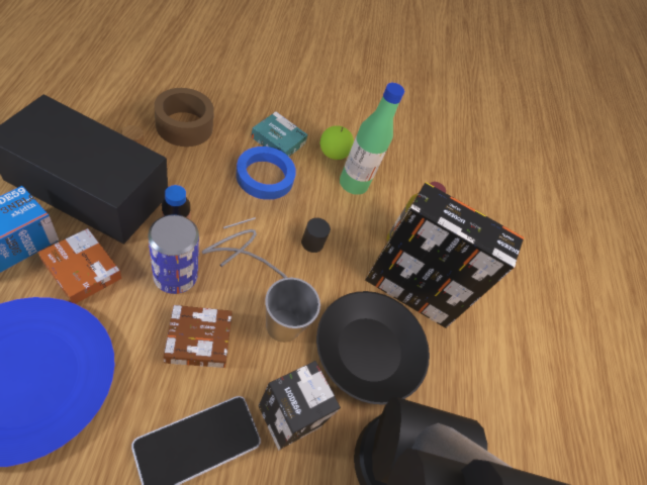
Can you see whether the cup at 290,308 or the phone at 195,444 is farther from the camera?
=> the cup
Is it the case that the bottle at 371,142 lies farther from the camera than the point at 518,33? (Y/N)
=> N
depth of the point at 420,329
=> 76.6 centimeters
Compute the norm of the vector from the phone at 195,444 to the cup at 290,308.
=> 23.4 centimeters
